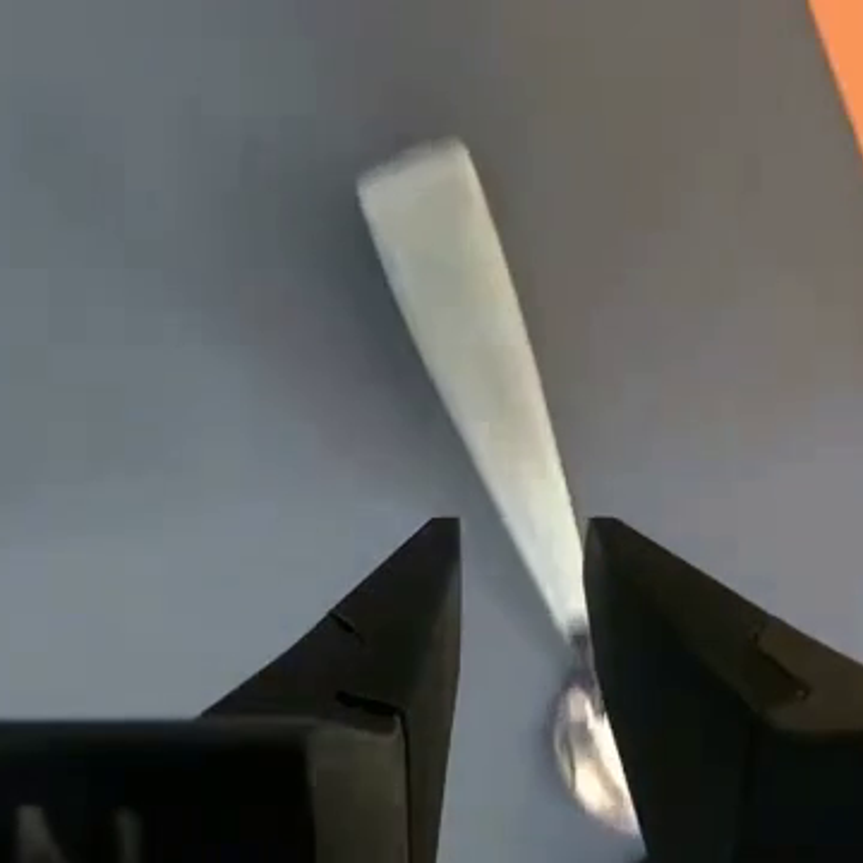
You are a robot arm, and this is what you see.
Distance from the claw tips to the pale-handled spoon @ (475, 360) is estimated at 31 mm.
